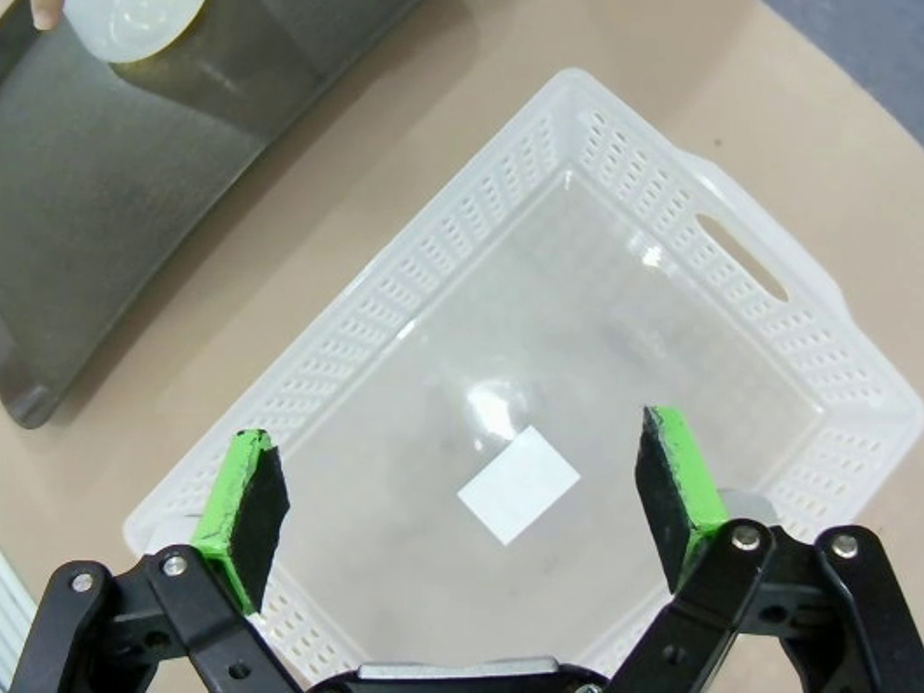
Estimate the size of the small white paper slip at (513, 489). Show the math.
Actual size ≈ 5.2 cm
Endpoints: (481, 521), (555, 450)
Apparent size = √((555 - 481)² + (521 - 450)²) = 103 px
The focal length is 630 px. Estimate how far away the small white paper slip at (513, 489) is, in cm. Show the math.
Distance = focal length · actual size / apparent size = 630 · 5.2 / 103 = 31.8 cm
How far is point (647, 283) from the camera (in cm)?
30.3
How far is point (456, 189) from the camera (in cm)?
24.9
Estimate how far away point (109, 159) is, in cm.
35.9
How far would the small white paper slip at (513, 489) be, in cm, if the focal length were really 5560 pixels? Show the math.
Distance = focal length · actual size / apparent size = 5560 · 5.2 / 103 = 280.7 cm
